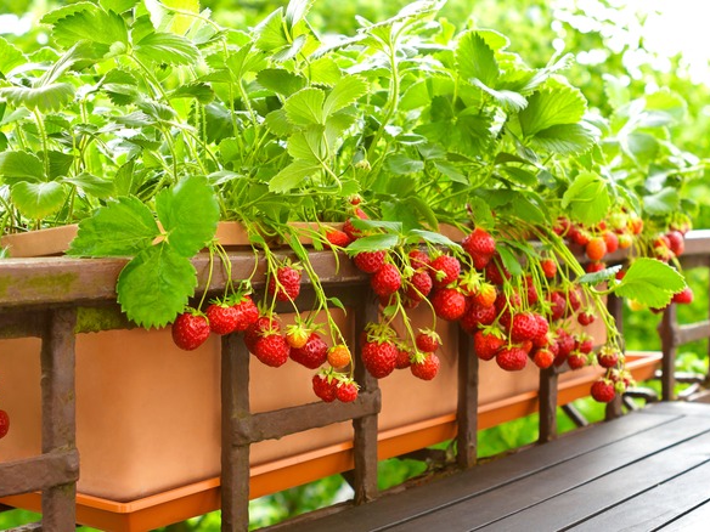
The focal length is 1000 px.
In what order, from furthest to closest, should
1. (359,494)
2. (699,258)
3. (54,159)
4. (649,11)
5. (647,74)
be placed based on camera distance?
(647,74) > (649,11) > (699,258) > (359,494) > (54,159)

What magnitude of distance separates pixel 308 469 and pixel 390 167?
39 centimetres

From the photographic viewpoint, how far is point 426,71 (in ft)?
4.28

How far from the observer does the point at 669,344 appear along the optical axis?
6.70ft

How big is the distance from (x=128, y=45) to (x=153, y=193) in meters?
0.19

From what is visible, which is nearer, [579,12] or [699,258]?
[699,258]

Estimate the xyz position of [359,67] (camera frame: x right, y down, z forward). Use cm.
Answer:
(1, -24, 121)

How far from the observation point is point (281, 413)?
1165mm

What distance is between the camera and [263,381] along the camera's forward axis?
1176 mm

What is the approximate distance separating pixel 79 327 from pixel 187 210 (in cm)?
17

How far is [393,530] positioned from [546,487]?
0.30 metres

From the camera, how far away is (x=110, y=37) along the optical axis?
38.3 inches

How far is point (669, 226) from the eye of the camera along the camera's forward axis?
1.80m

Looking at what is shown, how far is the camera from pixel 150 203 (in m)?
1.10

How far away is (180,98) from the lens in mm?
1216

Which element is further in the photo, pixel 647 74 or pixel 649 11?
pixel 647 74

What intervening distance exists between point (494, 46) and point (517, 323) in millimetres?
388

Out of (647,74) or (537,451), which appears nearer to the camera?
(537,451)

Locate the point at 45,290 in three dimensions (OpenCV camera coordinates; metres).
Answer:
(-0.28, 0.02, 0.89)

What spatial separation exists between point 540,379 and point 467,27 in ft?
1.98

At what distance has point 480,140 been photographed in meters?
1.31

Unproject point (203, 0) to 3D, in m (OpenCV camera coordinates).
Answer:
(-0.79, -1.39, 5.23)

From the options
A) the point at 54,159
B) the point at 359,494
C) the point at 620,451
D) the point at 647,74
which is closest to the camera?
the point at 54,159
